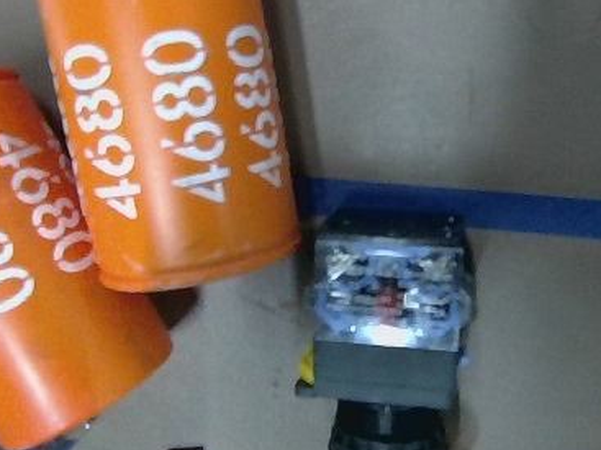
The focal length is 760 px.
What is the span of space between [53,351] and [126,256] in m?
0.032

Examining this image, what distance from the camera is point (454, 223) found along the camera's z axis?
17.8cm

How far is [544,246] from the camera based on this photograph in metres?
0.183

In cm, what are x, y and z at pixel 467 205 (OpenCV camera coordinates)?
(4.1, -0.5, 18.5)

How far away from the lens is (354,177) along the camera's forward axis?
190mm

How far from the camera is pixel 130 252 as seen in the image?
0.158m

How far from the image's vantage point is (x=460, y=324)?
0.539ft

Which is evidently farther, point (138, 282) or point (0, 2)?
point (0, 2)

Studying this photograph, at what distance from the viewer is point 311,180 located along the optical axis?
19.3cm

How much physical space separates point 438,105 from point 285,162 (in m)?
0.041

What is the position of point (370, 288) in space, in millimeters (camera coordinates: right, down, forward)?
(15, 14, 166)

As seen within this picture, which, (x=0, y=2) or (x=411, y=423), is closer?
(x=411, y=423)

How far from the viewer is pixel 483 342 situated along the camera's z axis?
194 millimetres

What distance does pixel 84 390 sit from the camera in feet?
0.574

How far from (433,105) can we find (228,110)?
54 millimetres

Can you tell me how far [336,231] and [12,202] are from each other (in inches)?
2.76

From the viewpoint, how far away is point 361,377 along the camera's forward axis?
0.561 feet

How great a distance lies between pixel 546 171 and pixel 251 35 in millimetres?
77

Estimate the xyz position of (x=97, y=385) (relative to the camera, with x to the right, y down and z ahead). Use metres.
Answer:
(-0.044, 0.035, 0.176)

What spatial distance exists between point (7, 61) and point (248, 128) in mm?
84

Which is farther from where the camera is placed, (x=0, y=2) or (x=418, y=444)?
(x=0, y=2)
